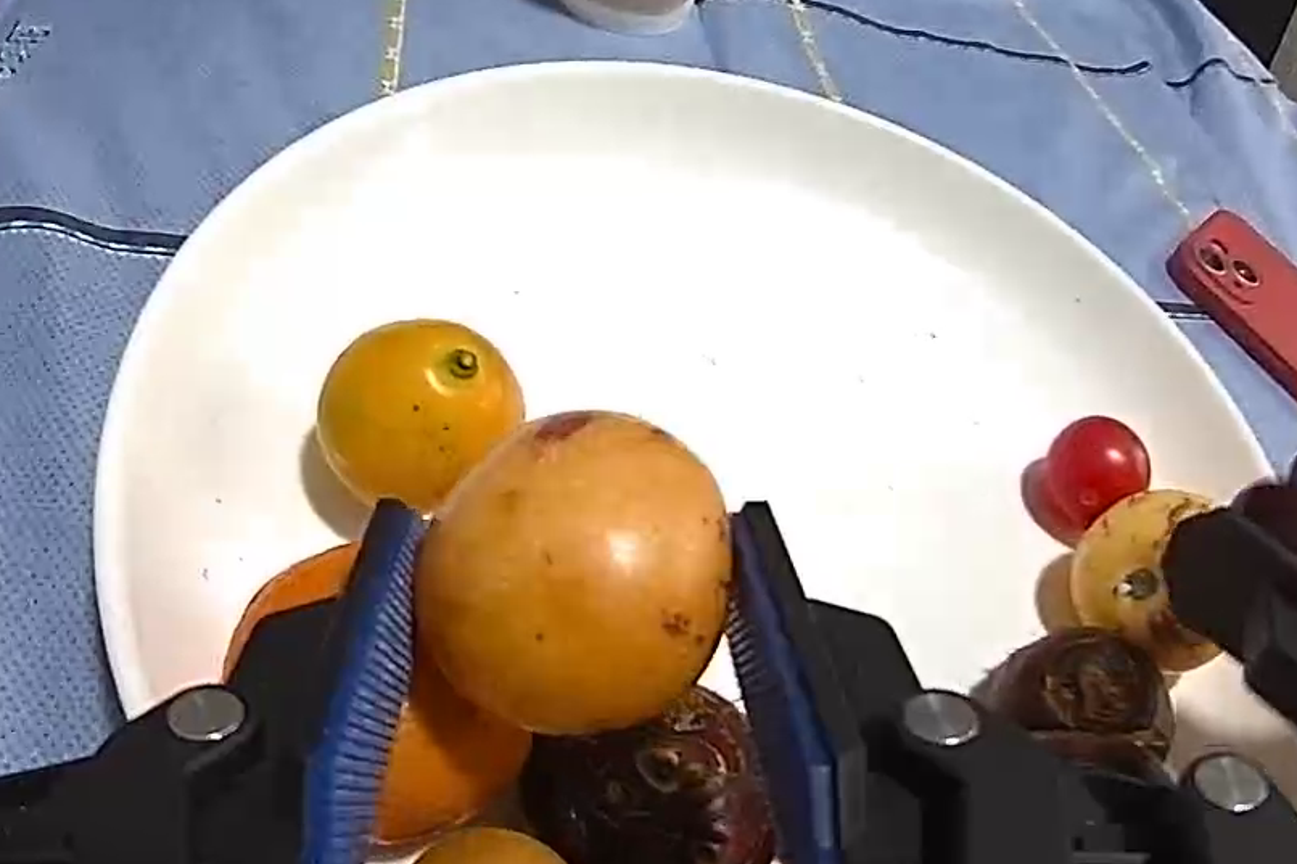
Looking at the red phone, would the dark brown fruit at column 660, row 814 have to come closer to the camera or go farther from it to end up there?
farther
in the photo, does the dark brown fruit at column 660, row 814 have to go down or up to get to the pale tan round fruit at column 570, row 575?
up
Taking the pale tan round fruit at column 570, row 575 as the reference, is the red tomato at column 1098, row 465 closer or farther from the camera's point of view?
farther
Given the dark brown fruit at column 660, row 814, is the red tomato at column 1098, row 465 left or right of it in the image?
right
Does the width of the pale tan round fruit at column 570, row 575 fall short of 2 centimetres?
nope
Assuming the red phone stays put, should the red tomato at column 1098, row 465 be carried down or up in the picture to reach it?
up
